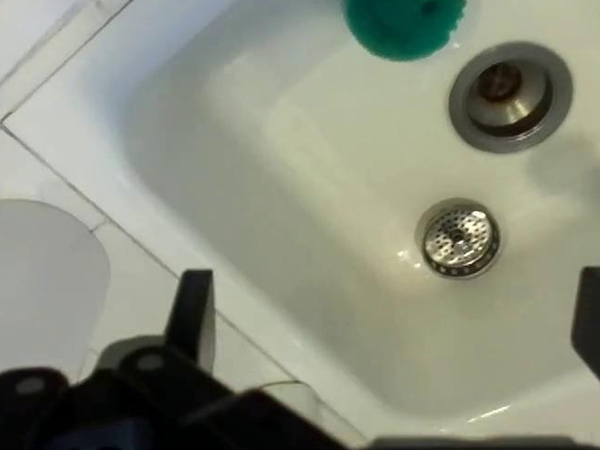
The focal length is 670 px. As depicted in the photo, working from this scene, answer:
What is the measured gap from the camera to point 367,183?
27.34 inches

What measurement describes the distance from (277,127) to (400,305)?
234 millimetres

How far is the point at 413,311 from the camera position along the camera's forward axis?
0.72 metres

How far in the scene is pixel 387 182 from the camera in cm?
69.5

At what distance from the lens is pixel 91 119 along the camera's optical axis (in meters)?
0.43

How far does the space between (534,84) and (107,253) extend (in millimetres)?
426

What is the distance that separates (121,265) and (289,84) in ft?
0.79

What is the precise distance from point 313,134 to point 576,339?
51.5 cm

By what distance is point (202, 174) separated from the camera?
21.97 inches

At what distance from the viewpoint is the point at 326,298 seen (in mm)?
623

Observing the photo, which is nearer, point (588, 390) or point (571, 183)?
point (588, 390)

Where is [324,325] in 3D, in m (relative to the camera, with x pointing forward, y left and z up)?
(0.594, -0.021, -0.088)

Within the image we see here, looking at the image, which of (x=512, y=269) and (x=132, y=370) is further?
(x=512, y=269)

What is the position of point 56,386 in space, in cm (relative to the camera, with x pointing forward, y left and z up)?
(10.8, 3.9, -2.6)

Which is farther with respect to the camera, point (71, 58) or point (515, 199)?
point (515, 199)

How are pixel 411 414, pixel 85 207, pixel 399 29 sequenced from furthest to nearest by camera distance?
pixel 411 414, pixel 399 29, pixel 85 207

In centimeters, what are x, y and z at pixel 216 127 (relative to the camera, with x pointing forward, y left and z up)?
(62.4, 7.8, 9.2)

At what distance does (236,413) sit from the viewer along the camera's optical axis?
0.09m

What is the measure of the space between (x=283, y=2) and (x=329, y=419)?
0.37 m

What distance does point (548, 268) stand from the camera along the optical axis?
682mm

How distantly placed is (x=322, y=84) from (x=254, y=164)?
0.328 feet

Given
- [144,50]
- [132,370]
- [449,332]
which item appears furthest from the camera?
[449,332]

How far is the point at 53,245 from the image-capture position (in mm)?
493
